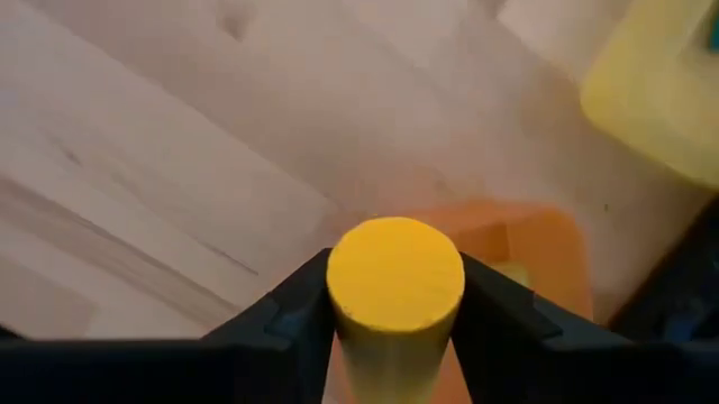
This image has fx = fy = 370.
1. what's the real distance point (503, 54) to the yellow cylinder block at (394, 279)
Estimated: 187 millimetres.
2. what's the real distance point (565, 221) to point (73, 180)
Estimated: 312 millimetres.
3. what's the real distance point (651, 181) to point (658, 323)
Estimated: 89 millimetres.
